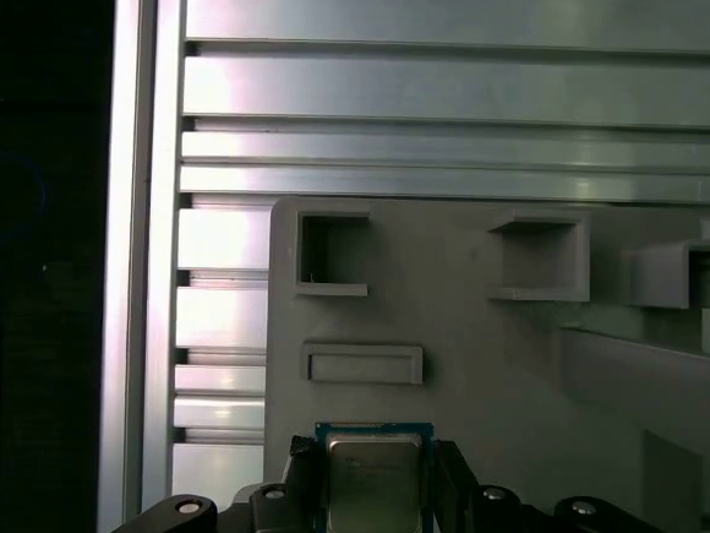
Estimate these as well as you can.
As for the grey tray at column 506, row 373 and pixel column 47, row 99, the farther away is pixel column 47, row 99.
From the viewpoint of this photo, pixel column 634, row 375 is 17.7 centimetres away.
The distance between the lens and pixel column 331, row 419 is 23.7 centimetres.
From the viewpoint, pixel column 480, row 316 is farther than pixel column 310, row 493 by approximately 11.9 centimetres.
